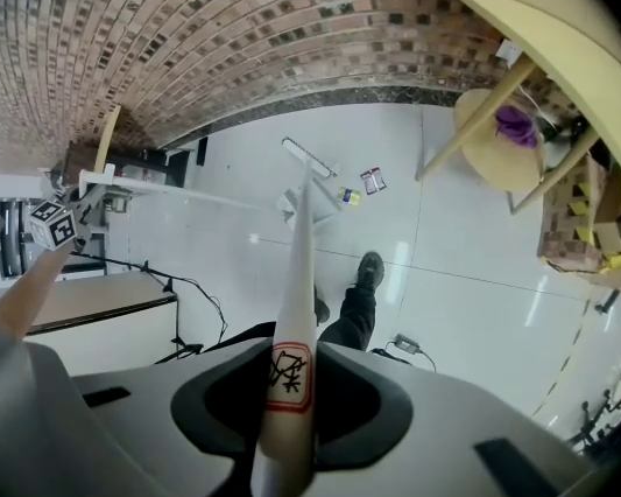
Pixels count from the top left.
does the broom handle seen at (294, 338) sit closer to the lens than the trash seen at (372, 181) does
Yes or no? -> yes
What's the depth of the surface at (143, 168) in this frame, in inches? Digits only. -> 45.7
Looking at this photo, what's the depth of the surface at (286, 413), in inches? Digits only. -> 2.7
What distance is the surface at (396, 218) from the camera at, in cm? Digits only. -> 74.5
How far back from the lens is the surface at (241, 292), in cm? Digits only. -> 108.7
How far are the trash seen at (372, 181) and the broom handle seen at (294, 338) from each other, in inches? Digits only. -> 32.4
